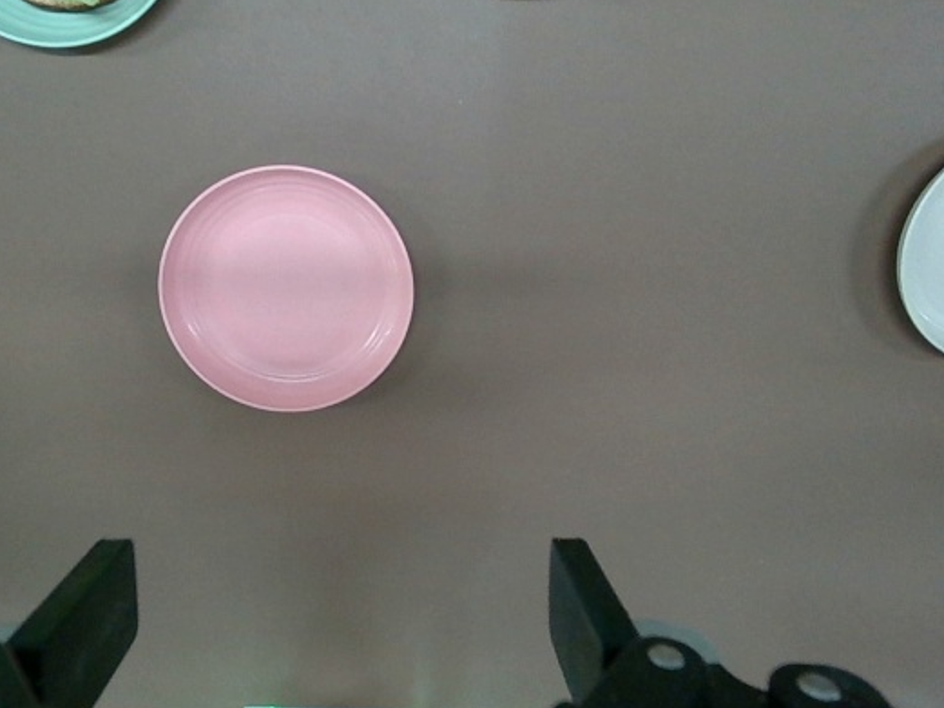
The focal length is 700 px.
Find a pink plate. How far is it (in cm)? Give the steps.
Pixel: (285, 272)
Endpoints: (160, 288), (412, 288)
Size in the image = 412 - 160 = 252 px
Real size ≈ 19.7 cm
Distance = focal length × real size / size in the image = 700 × 19.7 / 252 = 54.7 cm
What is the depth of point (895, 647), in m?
0.666
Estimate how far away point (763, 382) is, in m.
0.600
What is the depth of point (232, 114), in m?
0.539
